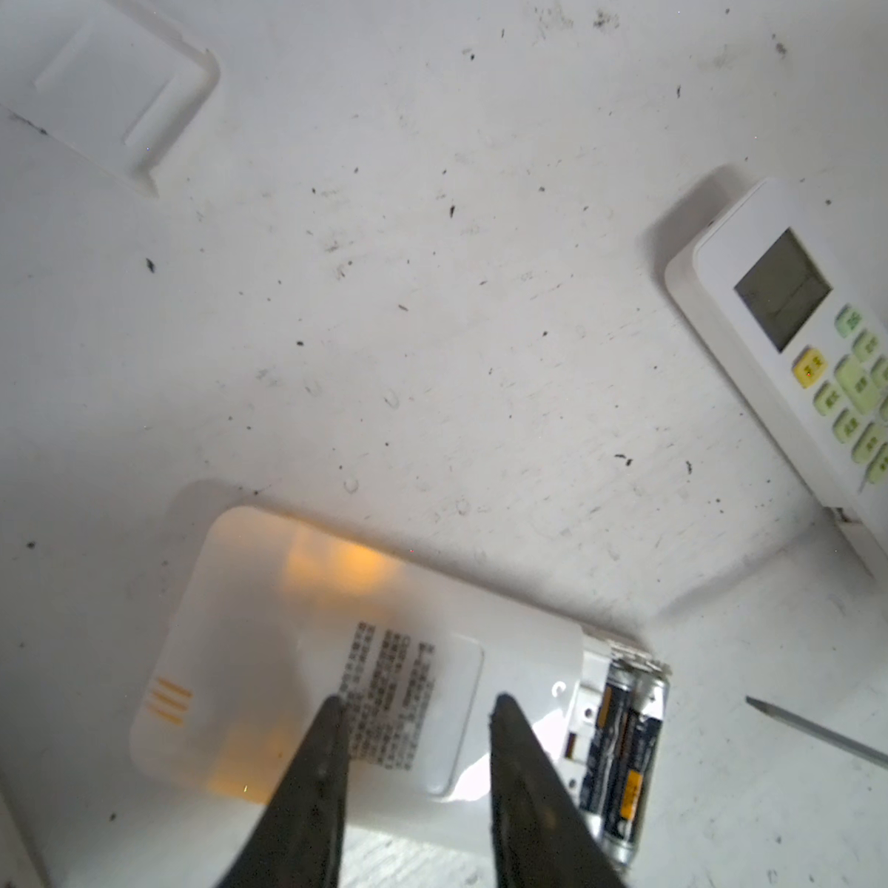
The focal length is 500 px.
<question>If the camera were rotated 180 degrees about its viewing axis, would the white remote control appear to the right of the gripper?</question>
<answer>no</answer>
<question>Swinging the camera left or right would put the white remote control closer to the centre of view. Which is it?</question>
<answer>right</answer>
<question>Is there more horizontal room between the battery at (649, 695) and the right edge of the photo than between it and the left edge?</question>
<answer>no</answer>
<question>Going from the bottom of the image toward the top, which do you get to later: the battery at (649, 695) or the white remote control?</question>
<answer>the white remote control</answer>
